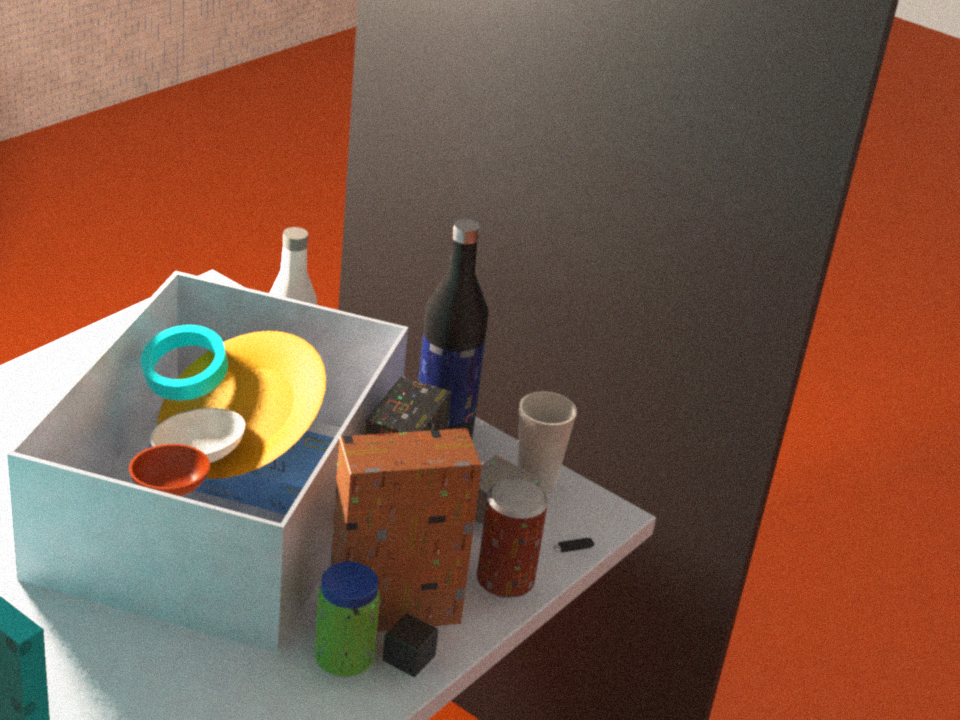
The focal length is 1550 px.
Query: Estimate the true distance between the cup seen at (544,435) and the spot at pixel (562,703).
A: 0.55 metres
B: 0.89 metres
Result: B: 0.89 metres
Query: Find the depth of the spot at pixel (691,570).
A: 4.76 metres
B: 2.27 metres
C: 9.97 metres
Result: B: 2.27 metres
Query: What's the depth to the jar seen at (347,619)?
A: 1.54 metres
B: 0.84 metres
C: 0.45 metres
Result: A: 1.54 metres
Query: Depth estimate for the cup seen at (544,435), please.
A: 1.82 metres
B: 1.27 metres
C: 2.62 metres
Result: A: 1.82 metres
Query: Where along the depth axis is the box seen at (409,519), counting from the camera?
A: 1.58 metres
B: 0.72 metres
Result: A: 1.58 metres
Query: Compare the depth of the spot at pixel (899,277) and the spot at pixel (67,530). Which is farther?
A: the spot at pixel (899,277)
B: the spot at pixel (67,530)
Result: A: the spot at pixel (899,277)
